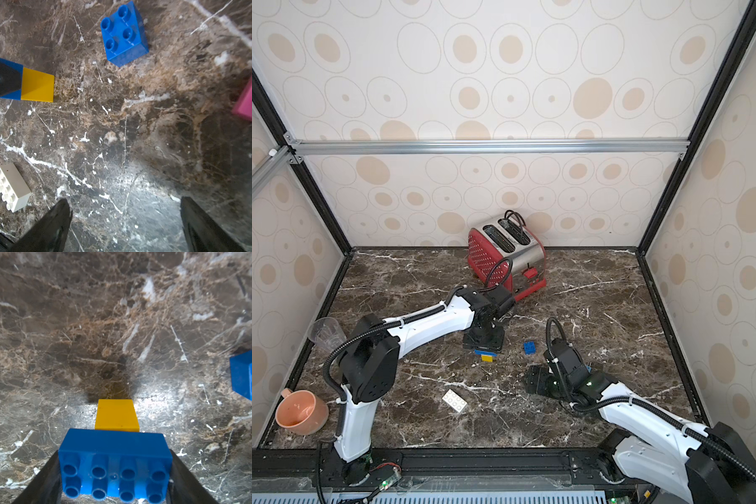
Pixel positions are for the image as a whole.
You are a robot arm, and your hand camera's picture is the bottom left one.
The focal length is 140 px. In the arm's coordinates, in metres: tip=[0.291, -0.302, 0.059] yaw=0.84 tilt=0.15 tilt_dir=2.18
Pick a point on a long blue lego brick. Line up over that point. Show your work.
Long blue lego brick: pixel (115, 467)
Where the gripper would land: (113, 458)
Error right in the picture ~ 0.001 m
Error up in the picture ~ 0.008 m, after correcting for the viewing angle (in raw pixels, the point is below the landing spot)
Picture right, in the arm's axes = (cos(yaw), sin(yaw)) = (cos(0.84), sin(0.84)) = (0.667, 0.745)
Picture up, in the arm's axes = (-sin(yaw), cos(yaw)) = (-0.745, 0.667)
Move = error right * picture right + error up * picture up = 0.001 * (0.667, 0.745) + 0.008 * (-0.745, 0.667) = (-0.005, 0.006) m
Goal = tip + move = (0.291, -0.302) + (-0.005, 0.006) = (0.286, -0.296) m
Distance to move = sqrt((-0.005)**2 + 0.006**2) = 0.008 m
Lined up before the move (within 0.02 m)? 0.008 < 0.02, so yes
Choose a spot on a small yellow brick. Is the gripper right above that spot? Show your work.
Small yellow brick: pixel (117, 415)
Where the gripper would land: (113, 458)
Error right in the picture ~ 0.004 m
Error up in the picture ~ 0.017 m
Picture right, in the arm's axes = (cos(yaw), sin(yaw)) = (cos(0.84), sin(0.84)) = (0.667, 0.745)
Picture up, in the arm's axes = (-sin(yaw), cos(yaw)) = (-0.745, 0.667)
Move = error right * picture right + error up * picture up = 0.004 * (0.667, 0.745) + 0.017 * (-0.745, 0.667) = (-0.010, 0.014) m
Goal = tip + move = (0.291, -0.302) + (-0.010, 0.014) = (0.281, -0.288) m
Distance to move = sqrt((-0.010)**2 + 0.014**2) = 0.017 m
Lined up (within 0.02 m)? 0.017 < 0.02, so yes
